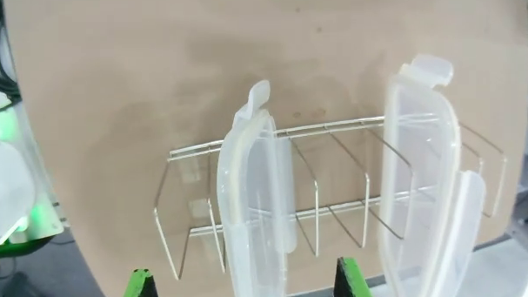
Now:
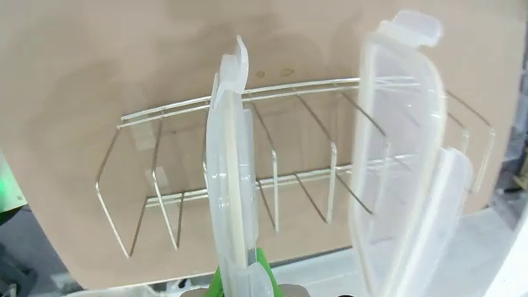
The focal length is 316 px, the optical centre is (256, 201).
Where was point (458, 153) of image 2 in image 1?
[474, 174]
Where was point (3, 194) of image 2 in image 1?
[37, 222]
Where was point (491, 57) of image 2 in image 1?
[501, 88]
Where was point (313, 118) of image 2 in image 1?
[344, 154]
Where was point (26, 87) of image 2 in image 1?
[78, 119]
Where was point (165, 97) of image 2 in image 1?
[211, 135]
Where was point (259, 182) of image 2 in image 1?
[298, 213]
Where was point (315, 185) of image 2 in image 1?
[347, 215]
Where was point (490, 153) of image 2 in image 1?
[505, 180]
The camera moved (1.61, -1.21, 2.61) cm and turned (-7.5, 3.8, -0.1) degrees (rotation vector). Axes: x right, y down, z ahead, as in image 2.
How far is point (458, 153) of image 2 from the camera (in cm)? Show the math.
Match in image 1: (474, 174)
Lens distortion: too large to triangulate
Depth ≈ 12.3 cm
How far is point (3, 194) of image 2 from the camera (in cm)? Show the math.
Match in image 1: (37, 222)
Lens distortion: too large to triangulate
Depth ≈ 41.2 cm
